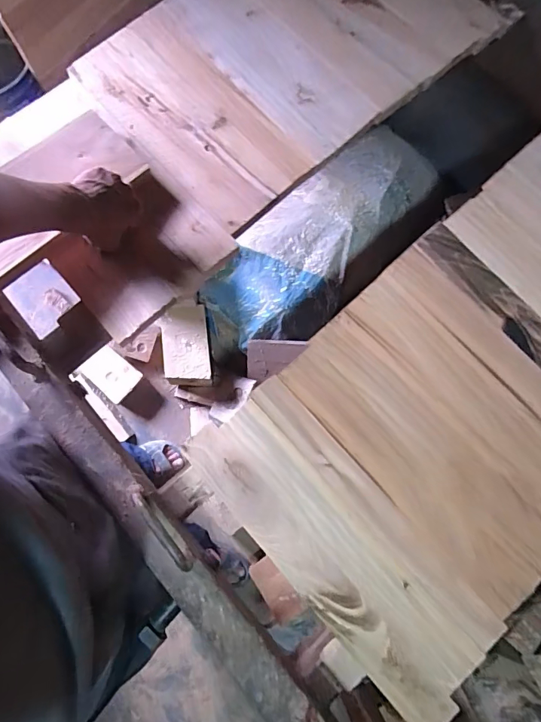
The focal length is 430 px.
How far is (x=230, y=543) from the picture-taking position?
4.033 ft

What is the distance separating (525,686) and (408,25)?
1517 mm

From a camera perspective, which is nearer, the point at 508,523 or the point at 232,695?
the point at 508,523

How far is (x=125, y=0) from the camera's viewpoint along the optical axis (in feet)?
3.762

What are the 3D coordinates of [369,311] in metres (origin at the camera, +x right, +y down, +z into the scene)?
(0.141, -0.079, 0.675)

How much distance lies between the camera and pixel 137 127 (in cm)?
68.9

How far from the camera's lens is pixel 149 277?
2.101 ft

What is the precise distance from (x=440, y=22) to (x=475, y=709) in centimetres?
157.7

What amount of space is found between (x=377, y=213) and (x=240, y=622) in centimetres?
98.0

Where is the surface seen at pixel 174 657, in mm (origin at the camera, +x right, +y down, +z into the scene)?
(-283, 817, 1217)

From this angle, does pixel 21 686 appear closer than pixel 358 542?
Yes

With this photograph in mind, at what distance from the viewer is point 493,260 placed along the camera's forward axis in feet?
2.363

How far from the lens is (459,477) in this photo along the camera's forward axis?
642 mm

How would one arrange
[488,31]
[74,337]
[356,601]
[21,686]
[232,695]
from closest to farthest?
1. [21,686]
2. [356,601]
3. [74,337]
4. [488,31]
5. [232,695]

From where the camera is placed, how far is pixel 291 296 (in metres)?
1.151

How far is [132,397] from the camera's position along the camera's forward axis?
1307 millimetres

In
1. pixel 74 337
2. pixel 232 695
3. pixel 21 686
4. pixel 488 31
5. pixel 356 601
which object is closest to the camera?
pixel 21 686

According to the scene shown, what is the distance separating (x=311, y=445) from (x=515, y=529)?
0.289 m

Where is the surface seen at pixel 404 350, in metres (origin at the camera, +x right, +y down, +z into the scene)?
(0.190, -0.021, 0.676)

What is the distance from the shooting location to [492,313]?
0.701 m

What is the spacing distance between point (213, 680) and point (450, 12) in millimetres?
1639

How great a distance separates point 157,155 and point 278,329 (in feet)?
2.026
